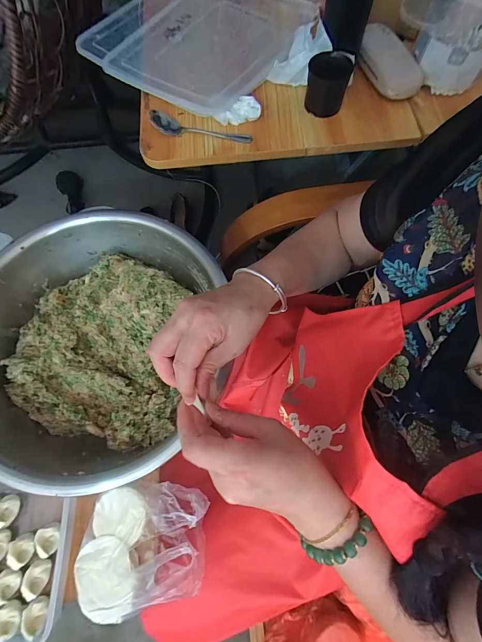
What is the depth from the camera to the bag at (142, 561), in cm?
42.9
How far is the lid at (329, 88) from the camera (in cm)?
46.0
